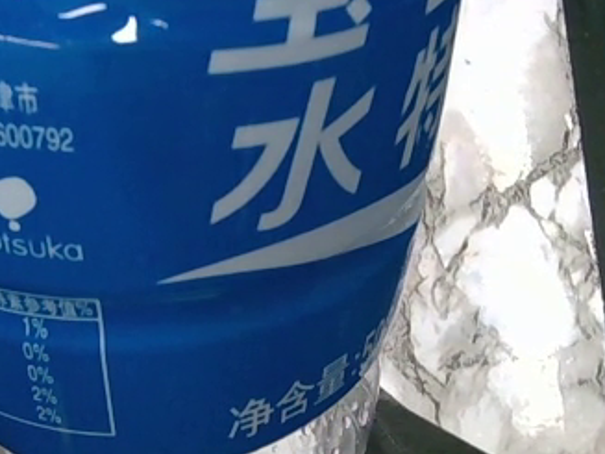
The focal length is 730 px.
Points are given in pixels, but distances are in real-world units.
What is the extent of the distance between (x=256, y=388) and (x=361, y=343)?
0.044ft

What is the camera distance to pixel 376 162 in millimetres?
63

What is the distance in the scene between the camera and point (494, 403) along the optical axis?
27.4 cm

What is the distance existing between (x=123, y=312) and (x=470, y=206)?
0.853 feet

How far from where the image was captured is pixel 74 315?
0.059 meters

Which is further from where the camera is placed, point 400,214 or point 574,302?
point 574,302

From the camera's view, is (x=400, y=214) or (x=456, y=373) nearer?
(x=400, y=214)

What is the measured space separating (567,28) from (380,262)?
0.302 metres

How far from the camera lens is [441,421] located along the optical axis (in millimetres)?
273

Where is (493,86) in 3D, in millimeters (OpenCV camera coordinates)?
(80, -60, 327)

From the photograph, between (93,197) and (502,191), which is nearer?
(93,197)

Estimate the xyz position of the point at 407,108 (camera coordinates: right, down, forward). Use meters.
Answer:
(0.009, -0.010, 0.063)

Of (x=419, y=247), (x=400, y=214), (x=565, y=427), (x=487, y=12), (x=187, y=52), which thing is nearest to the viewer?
(x=187, y=52)

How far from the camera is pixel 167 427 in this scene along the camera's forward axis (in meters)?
0.068

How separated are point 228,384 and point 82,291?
17mm

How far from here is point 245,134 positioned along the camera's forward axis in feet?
0.176

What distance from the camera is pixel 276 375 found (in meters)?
0.070

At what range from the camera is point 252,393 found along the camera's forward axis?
0.227ft

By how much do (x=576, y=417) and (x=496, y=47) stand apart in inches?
6.33

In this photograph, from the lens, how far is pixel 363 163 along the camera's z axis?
0.202 ft

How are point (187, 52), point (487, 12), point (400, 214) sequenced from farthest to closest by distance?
point (487, 12)
point (400, 214)
point (187, 52)

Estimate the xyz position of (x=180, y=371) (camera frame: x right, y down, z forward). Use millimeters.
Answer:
(-11, 13, 64)

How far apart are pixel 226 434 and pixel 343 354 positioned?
14mm
